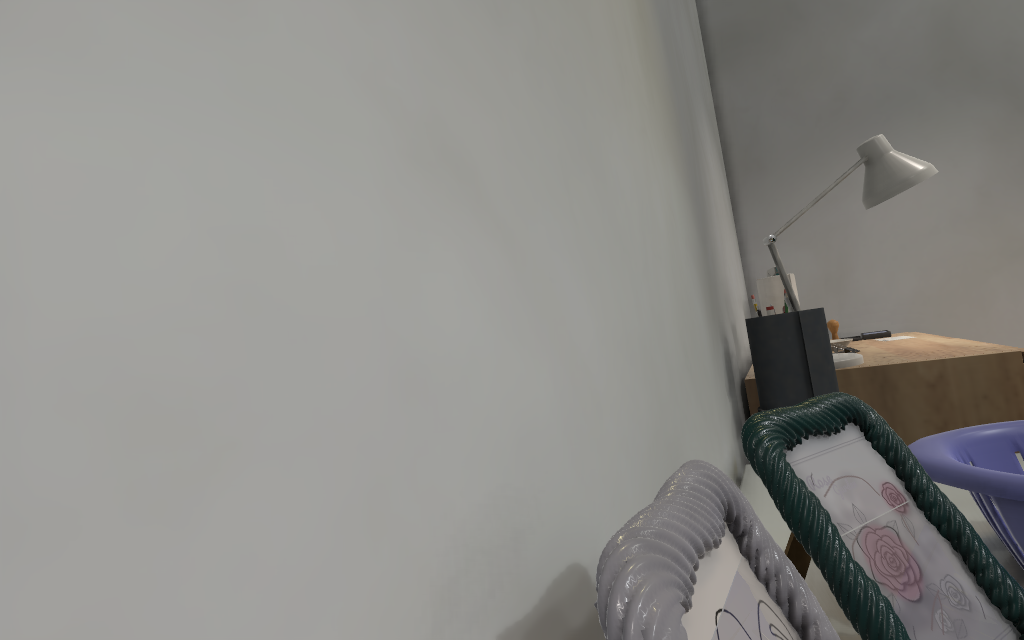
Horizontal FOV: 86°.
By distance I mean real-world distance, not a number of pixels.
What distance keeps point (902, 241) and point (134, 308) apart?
2.195m

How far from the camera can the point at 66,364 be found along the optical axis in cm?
8.3

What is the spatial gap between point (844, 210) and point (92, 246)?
218.5 centimetres

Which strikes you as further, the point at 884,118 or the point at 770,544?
the point at 884,118

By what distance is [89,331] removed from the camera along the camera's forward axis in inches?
3.40

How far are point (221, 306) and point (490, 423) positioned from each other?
10.7cm

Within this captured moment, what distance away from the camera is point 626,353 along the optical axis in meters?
0.373

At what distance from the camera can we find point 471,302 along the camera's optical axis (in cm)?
19.6

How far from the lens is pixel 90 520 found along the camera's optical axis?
0.083 m

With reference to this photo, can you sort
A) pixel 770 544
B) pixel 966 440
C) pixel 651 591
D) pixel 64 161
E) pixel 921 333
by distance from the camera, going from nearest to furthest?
pixel 64 161 → pixel 651 591 → pixel 770 544 → pixel 966 440 → pixel 921 333

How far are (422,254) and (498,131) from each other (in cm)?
9.5

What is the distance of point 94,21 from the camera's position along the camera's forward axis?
0.311ft

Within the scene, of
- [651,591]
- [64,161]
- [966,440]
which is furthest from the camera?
[966,440]

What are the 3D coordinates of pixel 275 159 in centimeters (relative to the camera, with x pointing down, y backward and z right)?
(-3.7, -12.6, -5.4)

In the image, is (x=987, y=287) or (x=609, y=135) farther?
(x=987, y=287)

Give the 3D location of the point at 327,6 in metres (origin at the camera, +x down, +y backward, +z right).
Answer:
(-0.086, -0.151, -0.051)

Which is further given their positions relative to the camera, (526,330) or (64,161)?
(526,330)

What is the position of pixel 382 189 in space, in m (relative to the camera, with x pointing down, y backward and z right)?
(-0.038, -0.160, -0.038)

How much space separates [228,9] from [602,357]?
0.821 feet

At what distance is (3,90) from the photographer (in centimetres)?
8.1

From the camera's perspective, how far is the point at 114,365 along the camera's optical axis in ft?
0.292

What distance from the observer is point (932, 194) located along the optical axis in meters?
1.768

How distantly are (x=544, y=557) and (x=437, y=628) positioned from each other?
73mm
